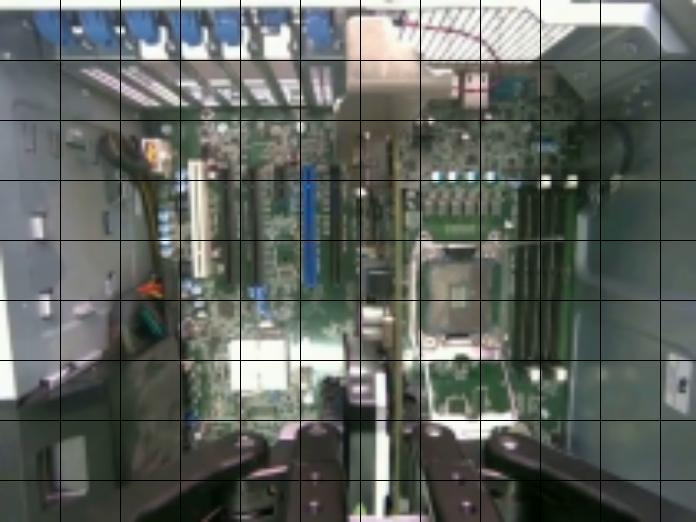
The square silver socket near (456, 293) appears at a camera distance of 334 millimetres.
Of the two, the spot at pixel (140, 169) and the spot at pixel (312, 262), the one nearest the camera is the spot at pixel (140, 169).
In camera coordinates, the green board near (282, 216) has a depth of 327 millimetres.
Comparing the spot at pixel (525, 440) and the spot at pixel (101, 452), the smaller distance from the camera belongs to the spot at pixel (525, 440).
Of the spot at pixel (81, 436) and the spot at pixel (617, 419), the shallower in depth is the spot at pixel (81, 436).
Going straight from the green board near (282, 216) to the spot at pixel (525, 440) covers 256 millimetres.
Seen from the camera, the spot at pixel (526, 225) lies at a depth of 329 millimetres.
